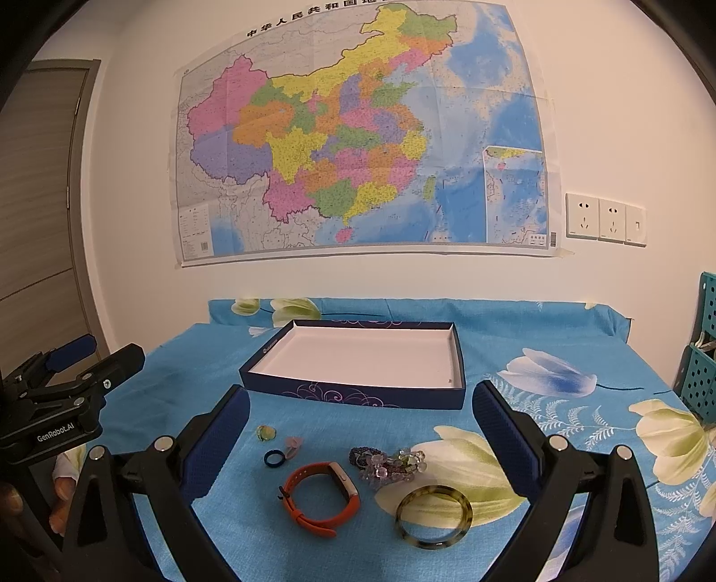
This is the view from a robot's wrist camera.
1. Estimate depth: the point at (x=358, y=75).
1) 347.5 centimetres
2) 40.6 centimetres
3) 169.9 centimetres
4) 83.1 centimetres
2)
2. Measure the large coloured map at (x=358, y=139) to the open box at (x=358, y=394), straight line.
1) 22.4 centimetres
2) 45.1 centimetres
2)
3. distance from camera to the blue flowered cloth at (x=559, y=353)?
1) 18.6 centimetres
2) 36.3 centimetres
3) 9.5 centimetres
2)
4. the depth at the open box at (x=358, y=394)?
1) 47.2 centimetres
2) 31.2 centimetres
2)
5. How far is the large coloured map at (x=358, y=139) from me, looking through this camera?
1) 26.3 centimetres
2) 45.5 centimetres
2)
